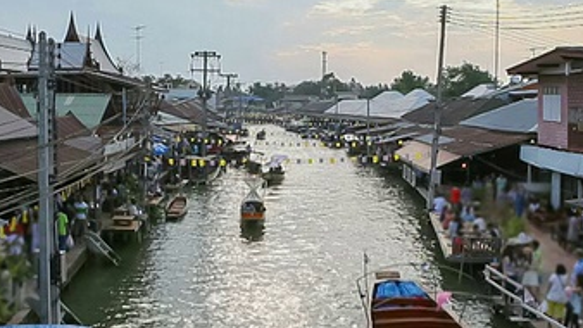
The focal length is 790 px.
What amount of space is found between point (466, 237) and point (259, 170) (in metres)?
29.8

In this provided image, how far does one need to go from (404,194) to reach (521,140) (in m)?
12.6

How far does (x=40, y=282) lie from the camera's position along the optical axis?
15.3 meters

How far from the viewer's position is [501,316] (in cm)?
1943

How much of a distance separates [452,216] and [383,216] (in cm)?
720

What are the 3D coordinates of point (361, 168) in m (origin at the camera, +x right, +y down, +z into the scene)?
(5.30, 0.33, 60.14)

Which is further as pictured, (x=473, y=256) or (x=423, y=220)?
(x=423, y=220)

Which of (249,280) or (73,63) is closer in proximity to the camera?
(249,280)

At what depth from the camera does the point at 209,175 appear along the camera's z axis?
172ft

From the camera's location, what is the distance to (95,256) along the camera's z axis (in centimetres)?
2588

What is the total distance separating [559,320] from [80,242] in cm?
1549

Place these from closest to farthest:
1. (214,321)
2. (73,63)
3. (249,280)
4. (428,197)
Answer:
(214,321) → (249,280) → (428,197) → (73,63)

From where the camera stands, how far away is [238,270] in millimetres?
25452

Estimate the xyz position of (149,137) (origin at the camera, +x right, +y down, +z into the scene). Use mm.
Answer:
(-6817, -1278, 37483)

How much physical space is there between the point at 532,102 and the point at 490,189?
26.7 feet

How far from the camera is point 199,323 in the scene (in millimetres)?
19592

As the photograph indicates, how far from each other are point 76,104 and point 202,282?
60.9 ft

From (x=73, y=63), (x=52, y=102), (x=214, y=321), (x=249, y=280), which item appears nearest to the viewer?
(x=52, y=102)

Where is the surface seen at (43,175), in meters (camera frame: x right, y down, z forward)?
(-4.75, 0.22, 14.97)

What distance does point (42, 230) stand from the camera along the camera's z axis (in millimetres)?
15224

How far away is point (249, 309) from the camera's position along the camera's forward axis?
20.9 metres

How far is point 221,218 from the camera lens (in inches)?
1413

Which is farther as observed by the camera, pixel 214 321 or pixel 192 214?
pixel 192 214
